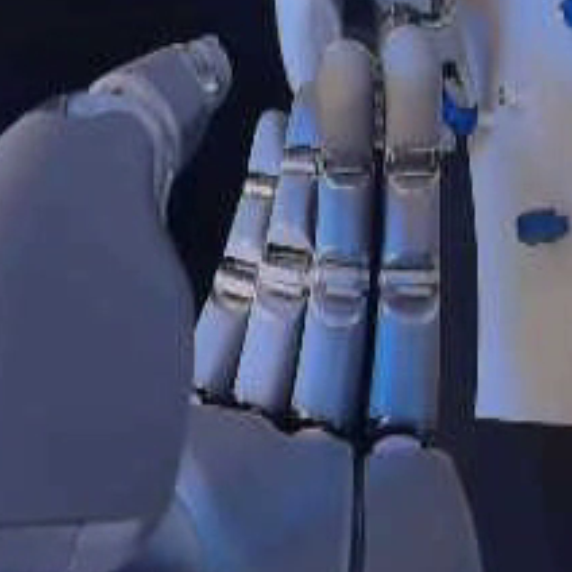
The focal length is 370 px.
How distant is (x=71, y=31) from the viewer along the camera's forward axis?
0.754 metres

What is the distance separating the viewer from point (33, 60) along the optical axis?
745 mm

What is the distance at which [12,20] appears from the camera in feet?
2.532

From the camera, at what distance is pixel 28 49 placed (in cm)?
75.0

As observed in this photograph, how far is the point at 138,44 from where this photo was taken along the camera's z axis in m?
0.733

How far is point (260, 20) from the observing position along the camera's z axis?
0.730 meters

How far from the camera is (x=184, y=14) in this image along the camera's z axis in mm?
744
